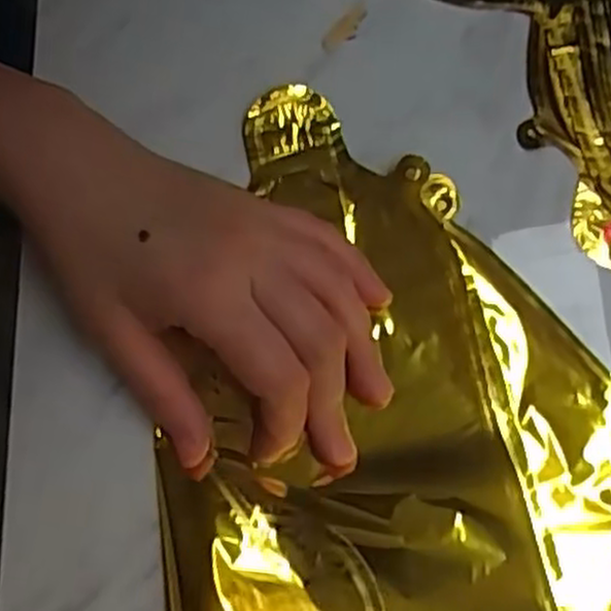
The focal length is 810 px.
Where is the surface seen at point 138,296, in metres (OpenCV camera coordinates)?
(-0.062, -0.003, 0.298)

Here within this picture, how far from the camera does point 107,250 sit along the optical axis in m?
0.30

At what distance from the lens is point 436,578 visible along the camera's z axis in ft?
1.02

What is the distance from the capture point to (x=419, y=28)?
389 millimetres

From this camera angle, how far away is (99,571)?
1.018ft

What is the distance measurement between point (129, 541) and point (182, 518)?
2.3 centimetres

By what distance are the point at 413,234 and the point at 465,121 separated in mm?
63

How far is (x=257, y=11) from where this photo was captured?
1.281 ft

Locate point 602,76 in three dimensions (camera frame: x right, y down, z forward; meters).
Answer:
(0.136, -0.105, 0.379)

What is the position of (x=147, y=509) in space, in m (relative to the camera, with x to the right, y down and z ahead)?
(-0.062, 0.080, 0.315)

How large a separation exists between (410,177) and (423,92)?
4.9 cm

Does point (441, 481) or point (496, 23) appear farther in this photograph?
point (496, 23)

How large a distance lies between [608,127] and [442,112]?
0.242 feet

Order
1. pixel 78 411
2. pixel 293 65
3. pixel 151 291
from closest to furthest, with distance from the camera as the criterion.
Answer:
pixel 151 291 → pixel 78 411 → pixel 293 65

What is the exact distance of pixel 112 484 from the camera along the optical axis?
1.046ft

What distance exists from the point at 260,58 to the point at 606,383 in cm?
21.3

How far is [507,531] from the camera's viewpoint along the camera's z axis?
31.3cm

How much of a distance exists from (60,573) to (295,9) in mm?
274

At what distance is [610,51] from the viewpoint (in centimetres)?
38.1

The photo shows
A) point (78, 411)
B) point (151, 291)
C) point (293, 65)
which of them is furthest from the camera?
point (293, 65)

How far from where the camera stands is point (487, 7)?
1.290ft

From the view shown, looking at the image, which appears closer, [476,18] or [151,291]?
[151,291]

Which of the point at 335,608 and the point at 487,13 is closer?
the point at 335,608
